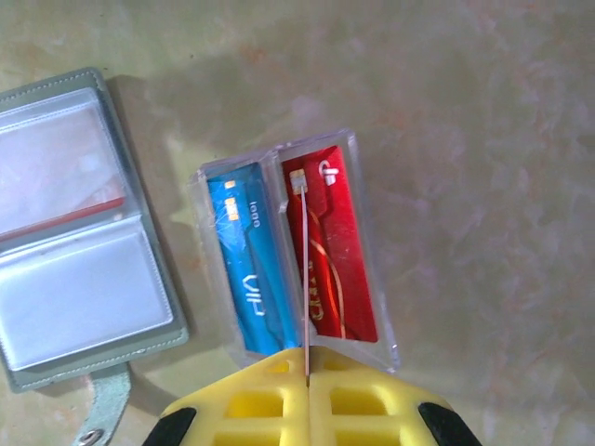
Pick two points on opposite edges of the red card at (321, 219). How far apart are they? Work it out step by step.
True size ≈ 8.4 cm
Edges: (309, 154), (345, 338)
Apparent size = √((345 − 309)² + (338 − 154)²) = 187 px
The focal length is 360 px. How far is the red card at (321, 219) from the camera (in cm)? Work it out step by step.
Distance from the camera = focal length × true size / apparent size = 360 × 8.4 / 187 = 16.2 cm
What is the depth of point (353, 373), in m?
0.074
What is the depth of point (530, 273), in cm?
21.6
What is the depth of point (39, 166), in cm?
19.0
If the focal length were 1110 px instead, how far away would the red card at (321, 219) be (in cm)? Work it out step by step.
Distance from the camera = focal length × true size / apparent size = 1110 × 8.4 / 187 = 49.9 cm
